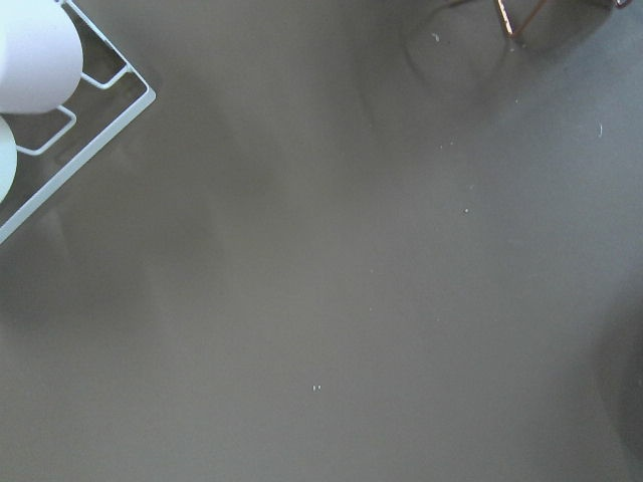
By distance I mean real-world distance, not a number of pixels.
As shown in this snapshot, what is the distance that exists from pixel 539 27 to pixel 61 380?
1.517ft

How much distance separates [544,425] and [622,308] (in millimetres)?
106

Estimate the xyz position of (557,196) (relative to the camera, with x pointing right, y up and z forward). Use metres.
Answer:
(0.180, 0.036, 0.359)

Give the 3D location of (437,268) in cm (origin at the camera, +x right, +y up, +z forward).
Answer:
(8.8, -1.9, 35.7)

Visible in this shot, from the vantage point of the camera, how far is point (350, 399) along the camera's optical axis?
0.35m

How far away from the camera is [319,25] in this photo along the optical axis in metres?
0.37

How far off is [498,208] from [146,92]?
287mm

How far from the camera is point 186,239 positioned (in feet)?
1.19

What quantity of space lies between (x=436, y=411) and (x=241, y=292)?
17.2 cm

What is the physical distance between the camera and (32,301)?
0.36m

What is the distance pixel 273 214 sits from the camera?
363 mm

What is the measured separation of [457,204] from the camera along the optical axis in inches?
14.18

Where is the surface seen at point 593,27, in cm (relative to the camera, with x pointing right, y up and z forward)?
(21.4, 17.1, 36.7)

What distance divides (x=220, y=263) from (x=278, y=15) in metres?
0.20

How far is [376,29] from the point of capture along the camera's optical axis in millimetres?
371

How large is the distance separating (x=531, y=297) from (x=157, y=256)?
0.29 m

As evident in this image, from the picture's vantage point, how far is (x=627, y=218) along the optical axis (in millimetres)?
356

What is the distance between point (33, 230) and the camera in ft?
1.20
